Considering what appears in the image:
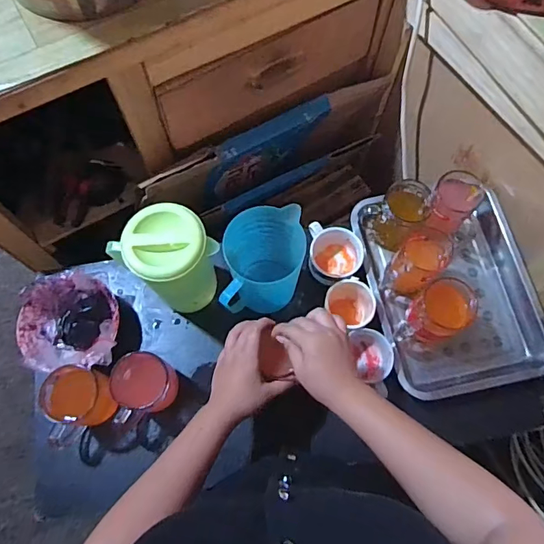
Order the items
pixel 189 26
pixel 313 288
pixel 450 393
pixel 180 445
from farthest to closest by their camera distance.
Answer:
1. pixel 313 288
2. pixel 450 393
3. pixel 189 26
4. pixel 180 445

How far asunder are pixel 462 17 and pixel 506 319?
1.555 ft

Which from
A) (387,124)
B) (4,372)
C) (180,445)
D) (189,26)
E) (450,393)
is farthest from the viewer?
(4,372)

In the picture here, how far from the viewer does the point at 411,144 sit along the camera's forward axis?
3.057 ft

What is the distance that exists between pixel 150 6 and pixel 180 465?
569 mm

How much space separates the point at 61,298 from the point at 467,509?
63.4 cm

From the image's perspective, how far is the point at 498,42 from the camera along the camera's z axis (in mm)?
638

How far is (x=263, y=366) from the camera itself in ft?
2.281

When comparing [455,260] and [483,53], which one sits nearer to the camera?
[483,53]

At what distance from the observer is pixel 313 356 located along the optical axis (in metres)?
0.558

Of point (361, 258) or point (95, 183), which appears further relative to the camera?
point (95, 183)

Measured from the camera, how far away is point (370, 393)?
0.537 m

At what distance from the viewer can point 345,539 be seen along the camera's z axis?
1037 mm

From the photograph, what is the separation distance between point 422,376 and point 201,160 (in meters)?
0.492

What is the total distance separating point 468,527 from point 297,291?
437 mm

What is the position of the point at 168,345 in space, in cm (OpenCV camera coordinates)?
(-17.2, 12.3, 76.8)

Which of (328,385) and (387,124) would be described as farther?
(387,124)

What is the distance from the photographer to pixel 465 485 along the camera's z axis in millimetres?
447

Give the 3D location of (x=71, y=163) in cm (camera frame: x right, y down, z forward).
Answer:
(-36.4, -19.6, 83.7)

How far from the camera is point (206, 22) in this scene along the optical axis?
623mm

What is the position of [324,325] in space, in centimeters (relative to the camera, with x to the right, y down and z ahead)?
(6.5, 6.6, 57.2)

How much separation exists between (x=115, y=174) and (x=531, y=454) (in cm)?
110.0

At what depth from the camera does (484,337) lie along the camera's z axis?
757mm
